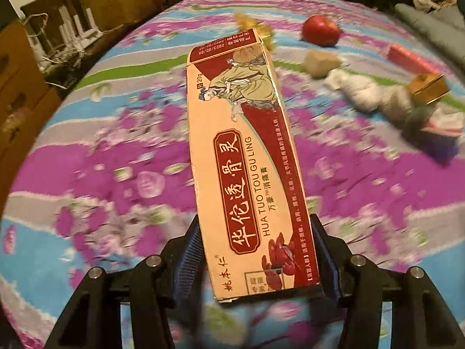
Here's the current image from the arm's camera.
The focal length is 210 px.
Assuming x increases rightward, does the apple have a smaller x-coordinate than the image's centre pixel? no
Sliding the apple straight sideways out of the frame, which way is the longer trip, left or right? left
